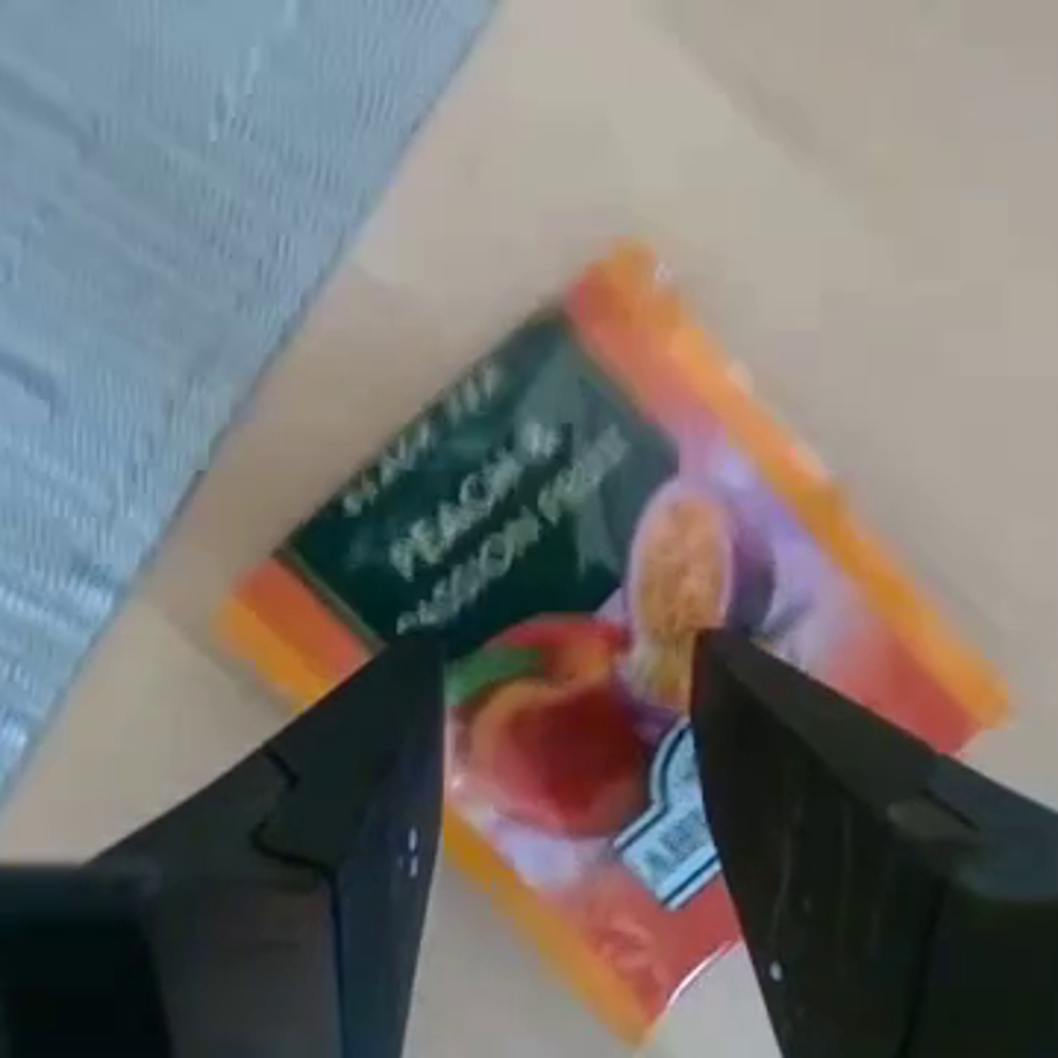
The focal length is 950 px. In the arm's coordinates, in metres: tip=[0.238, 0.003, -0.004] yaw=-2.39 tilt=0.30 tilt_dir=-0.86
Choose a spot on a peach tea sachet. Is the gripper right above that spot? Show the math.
Peach tea sachet: at (521, 501)
Where the gripper would land: (579, 675)
Error right in the picture ~ -0.007 m
Error up in the picture ~ 0.022 m
Picture right, in the arm's axes = (cos(yaw), sin(yaw)) = (cos(-2.39), sin(-2.39)) = (-0.731, -0.683)
Picture up, in the arm's axes = (-sin(yaw), cos(yaw)) = (0.683, -0.731)
Move = error right * picture right + error up * picture up = -0.007 * (-0.731, -0.683) + 0.022 * (0.683, -0.731) = (0.020, -0.011) m
Goal = tip + move = (0.238, 0.003) + (0.020, -0.011) = (0.258, -0.008) m
Distance to move = sqrt(0.020**2 + (-0.011)**2) = 0.023 m
Lined up (within 0.02 m)? 0.023 >= 0.02, so no
